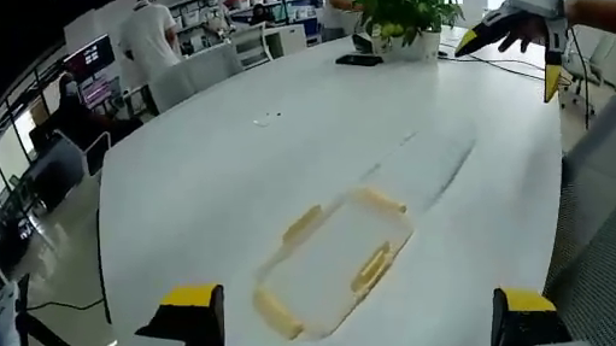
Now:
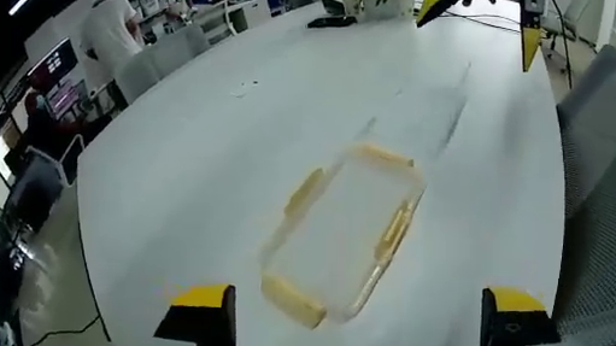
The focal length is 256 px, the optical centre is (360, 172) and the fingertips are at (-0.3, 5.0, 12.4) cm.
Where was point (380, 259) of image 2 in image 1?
[356, 291]
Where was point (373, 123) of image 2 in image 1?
[378, 167]
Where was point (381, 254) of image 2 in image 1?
[358, 287]
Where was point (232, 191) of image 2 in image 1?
[241, 212]
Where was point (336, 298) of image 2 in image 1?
[316, 319]
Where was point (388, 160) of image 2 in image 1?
[382, 205]
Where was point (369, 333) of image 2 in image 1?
out of view
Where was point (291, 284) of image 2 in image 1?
[276, 299]
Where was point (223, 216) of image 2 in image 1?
[230, 233]
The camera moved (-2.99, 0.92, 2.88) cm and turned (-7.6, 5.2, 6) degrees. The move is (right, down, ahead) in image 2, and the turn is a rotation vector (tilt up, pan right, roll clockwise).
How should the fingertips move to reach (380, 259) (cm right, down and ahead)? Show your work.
In image 1: (356, 291)
Lens distortion: small
With the camera's turn undone = (356, 291) rotated by (7.6, -5.2, -6) degrees = (344, 253)
Disparity in x = 344 - 380 = -36 px
Pixels from centre = 344 - 360 = -16 px
Depth = (focal length × move right - pixels from centre × move ahead) / disparity = (256 × (-2.99) - (-16) × 2.88) / (-36) = (-765.44 - (-46.08)) / (-36) = -719.36 / (-36) = 20.0 cm
Right of the camera ≈ 1.6 cm
Down from the camera ≈ 7.1 cm
Offset = (right, down, depth) - fingertips = (1.6, 7.1, 20.0) - (-0.3, 5.0, 12.4) = (1.9, 2.1, 7.6) cm
Between the fingers? no
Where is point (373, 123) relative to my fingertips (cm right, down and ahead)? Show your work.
In image 1: (378, 167)
Lens distortion: small
With the camera's turn undone = (378, 167) rotated by (7.6, -5.2, -6) degrees = (352, 132)
Disparity in x = 352 - 373 = -21 px
Pixels from centre = 352 - 360 = -8 px
Depth = (focal length × move right - pixels from centre × move ahead) / disparity = (256 × (-2.99) - (-8) × 2.88) / (-21) = (-765.44 - (-23.04)) / (-21) = -742.4 / (-21) = 35.4 cm
Right of the camera = (x - centre x) × depth / focal length = (373 - 360) × 35.4 / 256 = 1.8 cm
Down from the camera = (y - centre y) × depth / focal length = (123 - 172) × 35.4 / 256 = -6.8 cm
Offset = (right, down, depth) - fingertips = (1.8, -6.8, 35.4) - (-0.3, 5.0, 12.4) = (2.1, -11.8, 23.0) cm
Between the fingers? no
